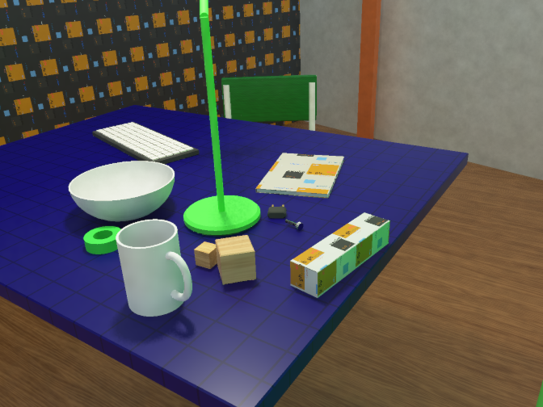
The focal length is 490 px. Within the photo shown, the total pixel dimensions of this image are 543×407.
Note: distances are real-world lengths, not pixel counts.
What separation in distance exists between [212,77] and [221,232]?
25.2 cm

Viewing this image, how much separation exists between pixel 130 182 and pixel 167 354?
49.7 centimetres

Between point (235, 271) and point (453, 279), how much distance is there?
174.8 cm

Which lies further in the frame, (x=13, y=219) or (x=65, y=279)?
(x=13, y=219)

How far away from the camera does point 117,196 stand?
0.971 meters

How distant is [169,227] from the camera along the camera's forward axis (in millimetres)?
660

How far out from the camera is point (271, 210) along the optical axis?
2.894 feet

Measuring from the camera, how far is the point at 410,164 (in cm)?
110.1

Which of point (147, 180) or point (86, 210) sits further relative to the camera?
point (147, 180)

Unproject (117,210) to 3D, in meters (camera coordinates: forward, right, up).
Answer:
(0.832, -0.262, -0.012)

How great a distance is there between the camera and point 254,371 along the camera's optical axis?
54.8cm

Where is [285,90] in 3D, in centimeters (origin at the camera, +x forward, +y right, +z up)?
(218.9, 6.2, 49.9)

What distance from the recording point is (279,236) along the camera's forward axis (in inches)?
32.48

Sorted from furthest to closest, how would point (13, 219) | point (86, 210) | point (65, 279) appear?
point (13, 219) > point (86, 210) > point (65, 279)

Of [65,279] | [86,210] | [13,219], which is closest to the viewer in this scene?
[65,279]

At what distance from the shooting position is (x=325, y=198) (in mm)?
955

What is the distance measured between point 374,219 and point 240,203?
0.833ft

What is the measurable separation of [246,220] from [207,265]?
133 mm

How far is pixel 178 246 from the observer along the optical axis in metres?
0.638

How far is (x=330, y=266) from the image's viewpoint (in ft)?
2.193

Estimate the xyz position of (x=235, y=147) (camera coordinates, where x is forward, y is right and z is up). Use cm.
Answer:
(125.1, -9.2, 14.2)

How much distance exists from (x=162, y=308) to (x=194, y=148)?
0.638m

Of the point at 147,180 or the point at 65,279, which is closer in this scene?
the point at 65,279
